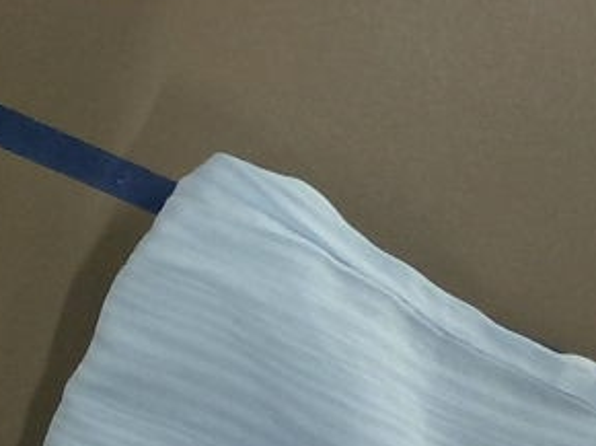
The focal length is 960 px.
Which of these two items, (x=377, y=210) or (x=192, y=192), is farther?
(x=377, y=210)

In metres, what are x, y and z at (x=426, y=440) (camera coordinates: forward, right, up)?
(0.264, 0.033, -0.057)

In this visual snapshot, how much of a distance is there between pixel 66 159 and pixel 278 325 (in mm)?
68

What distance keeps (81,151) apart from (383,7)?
0.093 m

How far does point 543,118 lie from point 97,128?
12.7cm

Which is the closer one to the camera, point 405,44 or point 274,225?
point 274,225

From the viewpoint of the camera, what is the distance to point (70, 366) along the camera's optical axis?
0.775ft

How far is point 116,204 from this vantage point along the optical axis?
0.241m

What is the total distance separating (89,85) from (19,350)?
6.9 cm

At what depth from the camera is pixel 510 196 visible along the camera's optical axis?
277 mm

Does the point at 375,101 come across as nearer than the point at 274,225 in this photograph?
No

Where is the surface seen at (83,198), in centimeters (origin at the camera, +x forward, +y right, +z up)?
(23.8, -5.4, 0.6)

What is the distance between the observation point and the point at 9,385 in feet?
0.756

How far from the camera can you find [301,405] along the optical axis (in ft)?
0.813

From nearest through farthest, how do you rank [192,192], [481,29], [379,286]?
[192,192]
[379,286]
[481,29]

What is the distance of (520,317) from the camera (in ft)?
0.907

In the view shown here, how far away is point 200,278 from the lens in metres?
0.236

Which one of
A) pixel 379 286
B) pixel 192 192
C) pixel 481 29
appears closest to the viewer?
pixel 192 192

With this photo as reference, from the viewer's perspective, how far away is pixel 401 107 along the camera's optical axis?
26.7 centimetres

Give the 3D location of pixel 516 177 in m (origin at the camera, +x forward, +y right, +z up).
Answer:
(0.277, 0.060, 0.013)

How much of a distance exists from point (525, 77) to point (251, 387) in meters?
0.117

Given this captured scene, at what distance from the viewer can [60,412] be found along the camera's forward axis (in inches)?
8.96

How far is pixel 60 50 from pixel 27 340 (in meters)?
0.073
